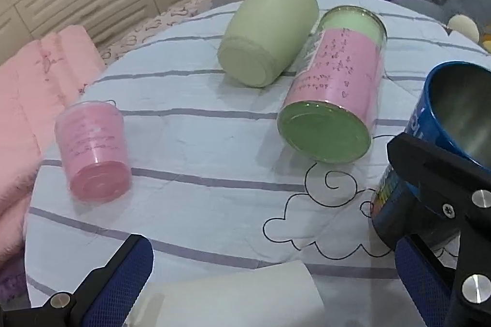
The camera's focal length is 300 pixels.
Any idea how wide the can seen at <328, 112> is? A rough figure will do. 0.06 m.
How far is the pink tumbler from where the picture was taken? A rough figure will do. 0.21 m.
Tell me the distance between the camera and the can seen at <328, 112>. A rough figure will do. 0.18 m.
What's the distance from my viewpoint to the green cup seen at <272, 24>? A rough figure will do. 0.25 m.
